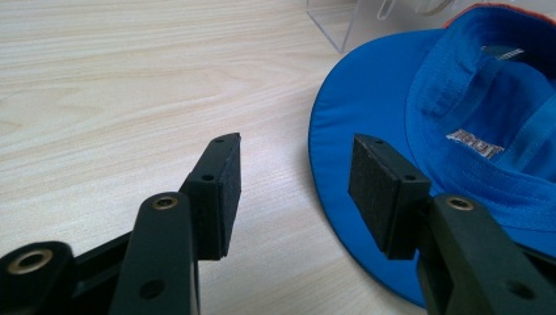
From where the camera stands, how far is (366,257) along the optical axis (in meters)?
0.141

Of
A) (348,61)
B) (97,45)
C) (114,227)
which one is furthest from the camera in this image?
(97,45)

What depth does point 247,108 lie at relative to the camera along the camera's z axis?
190 mm

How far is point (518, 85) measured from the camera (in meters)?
0.181

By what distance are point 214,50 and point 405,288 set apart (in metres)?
0.200

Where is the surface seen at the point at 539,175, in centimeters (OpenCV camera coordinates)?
(14.7, 1.0, 15.8)

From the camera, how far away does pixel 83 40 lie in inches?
8.16

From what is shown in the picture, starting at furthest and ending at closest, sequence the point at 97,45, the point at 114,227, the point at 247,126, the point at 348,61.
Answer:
the point at 97,45 → the point at 247,126 → the point at 348,61 → the point at 114,227

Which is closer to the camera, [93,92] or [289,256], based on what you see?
[289,256]

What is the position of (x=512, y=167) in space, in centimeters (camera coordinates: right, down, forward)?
(13.6, 0.6, 16.4)

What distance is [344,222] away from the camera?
14.9 cm

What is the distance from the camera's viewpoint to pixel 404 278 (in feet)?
0.447

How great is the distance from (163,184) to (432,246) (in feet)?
0.423

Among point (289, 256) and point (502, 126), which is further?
point (502, 126)

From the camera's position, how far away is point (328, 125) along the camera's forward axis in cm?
16.0

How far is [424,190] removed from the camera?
0.255ft

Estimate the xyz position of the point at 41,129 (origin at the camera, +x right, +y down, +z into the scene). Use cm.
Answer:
(-13.5, -1.6, 16.1)

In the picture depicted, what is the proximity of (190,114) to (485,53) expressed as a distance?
211 mm

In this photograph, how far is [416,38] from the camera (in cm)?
17.5

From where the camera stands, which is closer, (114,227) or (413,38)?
(114,227)

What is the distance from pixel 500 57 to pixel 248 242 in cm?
21.5

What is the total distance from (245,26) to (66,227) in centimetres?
19.4

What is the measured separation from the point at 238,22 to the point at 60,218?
193mm
